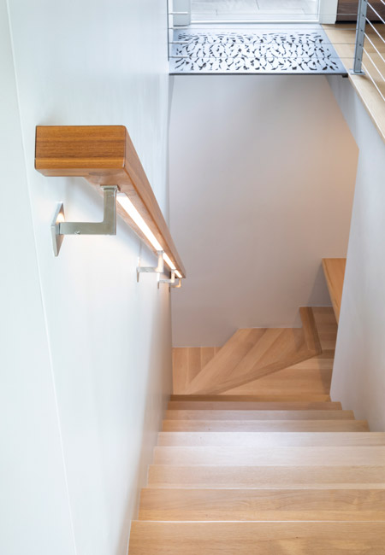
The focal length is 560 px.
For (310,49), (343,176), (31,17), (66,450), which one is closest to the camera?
(31,17)

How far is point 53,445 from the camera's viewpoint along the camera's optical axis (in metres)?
1.03

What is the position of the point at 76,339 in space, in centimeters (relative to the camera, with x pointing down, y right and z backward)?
(13, -24, -115)

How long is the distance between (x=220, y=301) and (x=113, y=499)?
5417 mm

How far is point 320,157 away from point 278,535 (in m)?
4.59

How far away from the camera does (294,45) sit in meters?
4.71

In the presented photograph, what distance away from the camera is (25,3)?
2.66ft

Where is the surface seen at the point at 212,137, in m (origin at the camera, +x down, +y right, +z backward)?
(-1.46, 0.21, -5.80)

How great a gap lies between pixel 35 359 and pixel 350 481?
7.20 ft

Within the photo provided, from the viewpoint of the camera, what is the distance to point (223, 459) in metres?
2.87

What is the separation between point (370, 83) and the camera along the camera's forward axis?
378 centimetres

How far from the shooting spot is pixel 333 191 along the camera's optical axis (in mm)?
6160

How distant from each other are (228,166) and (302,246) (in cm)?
138

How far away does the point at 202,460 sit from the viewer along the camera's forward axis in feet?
9.40

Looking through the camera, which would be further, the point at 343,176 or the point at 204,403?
the point at 343,176

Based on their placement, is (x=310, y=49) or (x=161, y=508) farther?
(x=310, y=49)

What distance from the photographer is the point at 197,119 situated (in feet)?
18.6

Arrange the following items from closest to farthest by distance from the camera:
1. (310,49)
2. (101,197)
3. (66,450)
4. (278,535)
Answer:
(66,450), (101,197), (278,535), (310,49)

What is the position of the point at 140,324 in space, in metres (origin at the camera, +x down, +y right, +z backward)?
(0.22, -0.24, -2.53)

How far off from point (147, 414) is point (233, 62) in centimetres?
294

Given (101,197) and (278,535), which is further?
(278,535)

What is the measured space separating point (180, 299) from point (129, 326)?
4970 mm

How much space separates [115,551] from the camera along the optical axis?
5.85 feet
